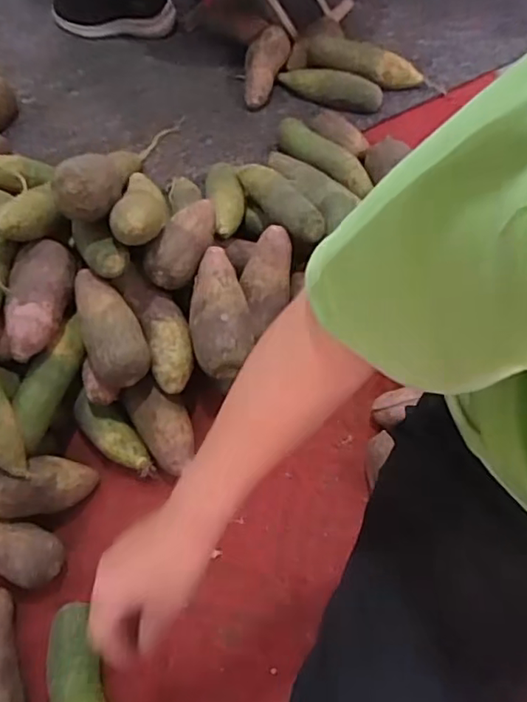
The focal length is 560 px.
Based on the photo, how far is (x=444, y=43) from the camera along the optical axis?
118.4 centimetres

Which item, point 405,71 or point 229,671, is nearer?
point 229,671

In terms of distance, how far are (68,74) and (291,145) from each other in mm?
491

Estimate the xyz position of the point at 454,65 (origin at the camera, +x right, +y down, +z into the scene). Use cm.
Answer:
(37.2, -54.4, 113.7)

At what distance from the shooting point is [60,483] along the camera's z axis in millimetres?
698

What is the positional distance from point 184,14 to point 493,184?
1230 mm

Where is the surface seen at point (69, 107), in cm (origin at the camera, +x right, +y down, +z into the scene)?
(-36.3, -45.0, 112.2)

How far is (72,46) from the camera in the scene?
3.909ft

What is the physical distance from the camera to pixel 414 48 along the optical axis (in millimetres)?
1164

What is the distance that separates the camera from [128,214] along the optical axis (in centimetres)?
69.1

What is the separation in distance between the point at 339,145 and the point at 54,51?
24.73 inches

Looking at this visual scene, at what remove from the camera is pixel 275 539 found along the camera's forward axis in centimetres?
70.9

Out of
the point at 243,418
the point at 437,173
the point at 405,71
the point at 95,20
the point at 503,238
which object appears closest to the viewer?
the point at 503,238

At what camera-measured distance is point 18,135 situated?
1088 mm

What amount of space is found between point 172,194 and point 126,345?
345 mm

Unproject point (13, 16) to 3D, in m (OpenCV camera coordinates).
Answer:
(-0.525, -0.695, 1.278)

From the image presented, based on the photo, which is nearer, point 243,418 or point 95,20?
point 243,418

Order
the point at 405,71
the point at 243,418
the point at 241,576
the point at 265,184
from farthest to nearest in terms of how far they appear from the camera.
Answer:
1. the point at 405,71
2. the point at 265,184
3. the point at 241,576
4. the point at 243,418

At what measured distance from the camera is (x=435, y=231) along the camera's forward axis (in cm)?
22.1

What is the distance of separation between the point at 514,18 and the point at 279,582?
3.918 feet

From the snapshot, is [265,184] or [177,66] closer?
[265,184]

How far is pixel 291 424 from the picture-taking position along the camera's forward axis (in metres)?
0.374

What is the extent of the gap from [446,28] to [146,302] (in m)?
0.903
